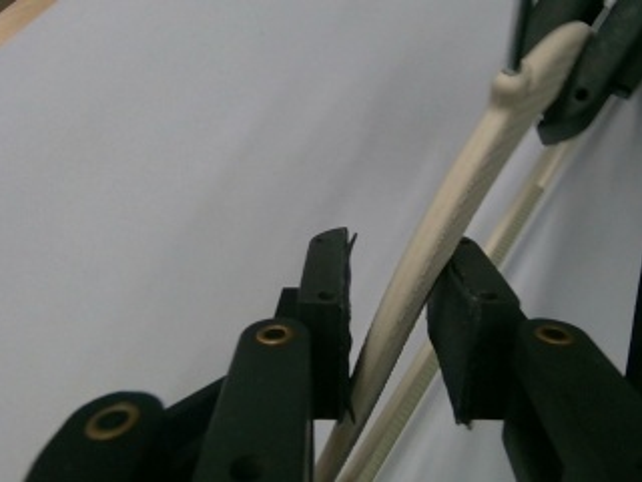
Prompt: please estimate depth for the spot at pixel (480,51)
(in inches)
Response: 11.3 inches

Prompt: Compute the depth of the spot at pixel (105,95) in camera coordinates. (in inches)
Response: 12.8 inches

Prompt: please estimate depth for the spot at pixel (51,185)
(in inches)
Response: 11.2 inches

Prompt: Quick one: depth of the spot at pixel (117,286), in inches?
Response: 9.3 inches

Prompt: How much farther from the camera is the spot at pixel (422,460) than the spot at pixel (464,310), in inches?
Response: 3.5 inches

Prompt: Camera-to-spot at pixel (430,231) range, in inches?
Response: 3.3 inches

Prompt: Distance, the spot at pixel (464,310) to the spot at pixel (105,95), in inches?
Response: 13.0 inches

